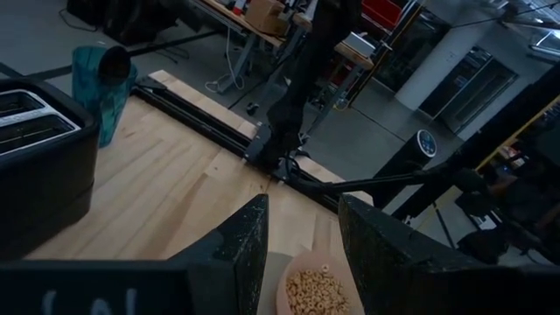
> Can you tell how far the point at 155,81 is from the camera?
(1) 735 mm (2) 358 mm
1
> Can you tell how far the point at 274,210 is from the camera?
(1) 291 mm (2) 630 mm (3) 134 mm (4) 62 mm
2
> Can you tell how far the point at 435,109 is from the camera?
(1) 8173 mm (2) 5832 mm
2
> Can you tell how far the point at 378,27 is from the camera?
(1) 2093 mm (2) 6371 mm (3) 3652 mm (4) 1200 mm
3
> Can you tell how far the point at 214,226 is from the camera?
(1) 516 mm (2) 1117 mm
1
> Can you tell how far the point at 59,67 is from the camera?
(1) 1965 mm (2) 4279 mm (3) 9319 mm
1
